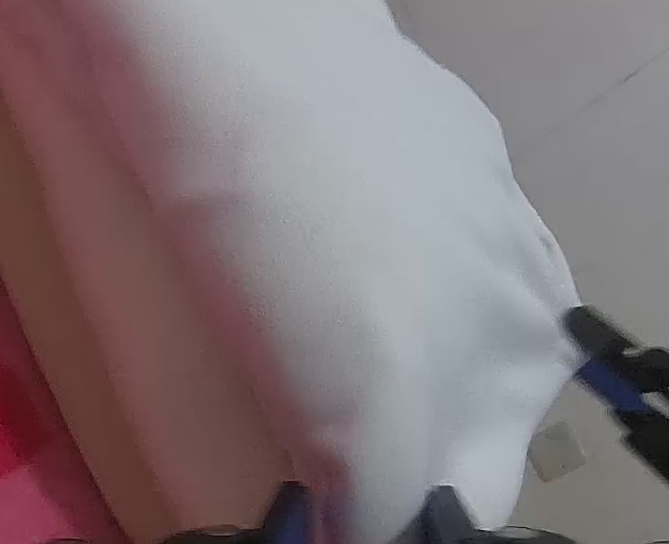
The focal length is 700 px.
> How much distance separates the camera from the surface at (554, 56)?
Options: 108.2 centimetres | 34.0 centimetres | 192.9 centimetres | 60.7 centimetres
108.2 centimetres
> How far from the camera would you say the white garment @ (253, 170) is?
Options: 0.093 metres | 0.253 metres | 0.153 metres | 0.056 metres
0.153 metres
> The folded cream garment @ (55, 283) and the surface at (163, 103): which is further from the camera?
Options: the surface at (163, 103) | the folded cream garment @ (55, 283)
the folded cream garment @ (55, 283)
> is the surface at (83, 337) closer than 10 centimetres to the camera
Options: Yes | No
No
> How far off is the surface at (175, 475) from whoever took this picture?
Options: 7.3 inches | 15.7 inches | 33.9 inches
7.3 inches
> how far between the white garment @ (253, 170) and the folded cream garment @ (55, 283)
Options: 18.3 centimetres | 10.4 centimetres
10.4 centimetres
